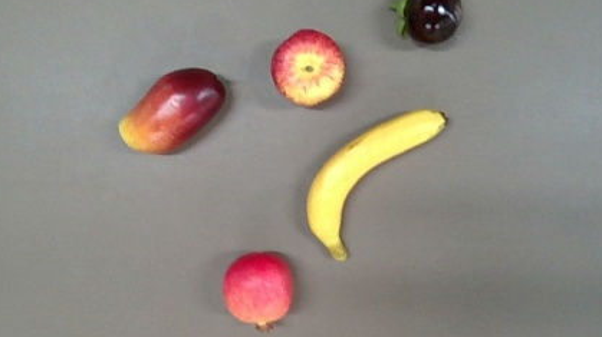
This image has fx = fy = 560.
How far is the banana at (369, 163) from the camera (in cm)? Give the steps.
Physical span ~ 16.3 cm
Opposite edges: (316, 236), (408, 112)
Span in the image = sqrt((408 - 316)**2 + (236 - 112)**2) = 154 px
Distance from the camera = focal length * physical span / span in the image = 560 * 16.3 / 154 = 59.3 cm
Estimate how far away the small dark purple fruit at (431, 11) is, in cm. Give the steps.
Physical span ~ 6.0 cm
Opposite edges: (399, 23), (460, 1)
Span in the image = sqrt((460 - 399)**2 + (23 - 1)**2) = 65 px
Distance from the camera = focal length * physical span / span in the image = 560 * 6.0 / 65 = 51.7 cm
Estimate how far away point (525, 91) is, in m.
0.59
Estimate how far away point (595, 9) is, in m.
0.57
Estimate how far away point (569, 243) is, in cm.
61.4
